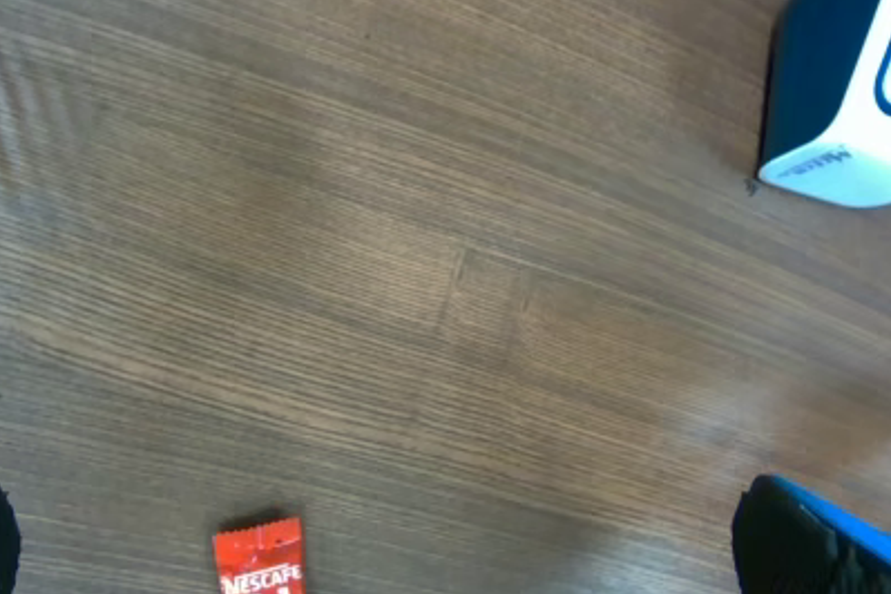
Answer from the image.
- The slim red stick packet: how far in front of the fingers, along the direction the hand points?
- Approx. 13.4 centimeters
- Horizontally speaking, is the slim red stick packet right of the tool tip? Reply YES or NO.
- NO
- on the wrist cam picture how far up or down is the slim red stick packet from where the fingers aim
- Down by 15.6 centimeters
